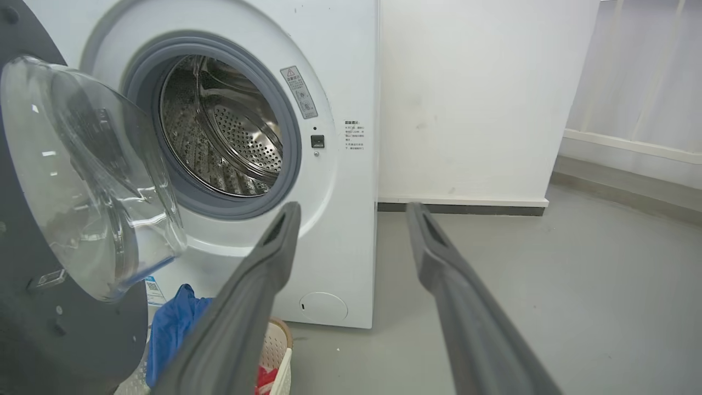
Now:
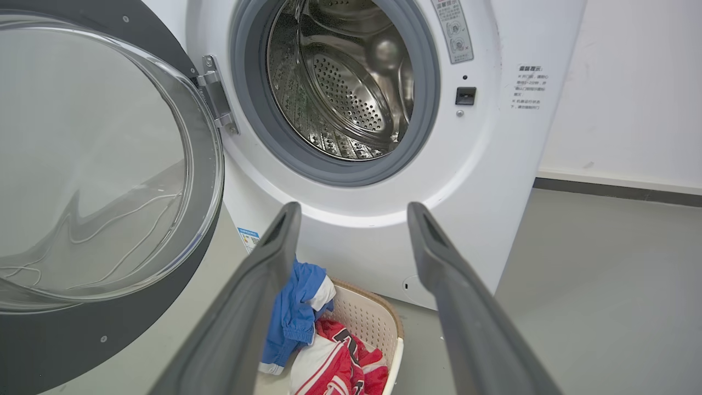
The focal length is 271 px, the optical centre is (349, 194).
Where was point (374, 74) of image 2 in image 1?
[269, 123]
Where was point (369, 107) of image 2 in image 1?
[269, 151]
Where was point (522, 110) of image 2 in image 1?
[353, 150]
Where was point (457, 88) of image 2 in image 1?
[311, 136]
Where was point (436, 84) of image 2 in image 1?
[296, 133]
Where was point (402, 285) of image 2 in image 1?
[299, 306]
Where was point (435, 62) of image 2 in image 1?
[293, 117]
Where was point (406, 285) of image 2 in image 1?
[302, 305]
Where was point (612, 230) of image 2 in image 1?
[473, 240]
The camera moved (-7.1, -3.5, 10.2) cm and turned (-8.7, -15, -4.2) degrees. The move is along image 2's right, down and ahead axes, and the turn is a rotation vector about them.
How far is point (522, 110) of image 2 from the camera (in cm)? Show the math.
Same point in image 1: (353, 150)
Lens distortion: small
With the camera's turn undone = (353, 150) rotated by (8.7, 15, 4.2) degrees = (433, 107)
Disparity in x = 433 - 522 = -89 px
Pixels from centre = 433 - 349 = 84 px
Depth = (focal length * move right - pixels from centre * move ahead) / disparity = (271 * (-7.1) - 84 * 10.2) / (-89) = (-1924.1 - 856.8) / (-89) = -2780.9 / (-89) = 31.2 cm
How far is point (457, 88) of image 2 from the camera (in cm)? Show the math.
Same point in image 1: (311, 136)
Lens distortion: small
With the camera's turn undone = (311, 136) rotated by (8.7, 15, 4.2) degrees = (388, 91)
Disparity in x = 388 - 457 = -69 px
Pixels from centre = 388 - 349 = 39 px
Depth = (focal length * move right - pixels from centre * move ahead) / disparity = (271 * (-7.1) - 39 * 10.2) / (-69) = (-1924.1 - 397.8) / (-69) = -2321.9 / (-69) = 33.7 cm
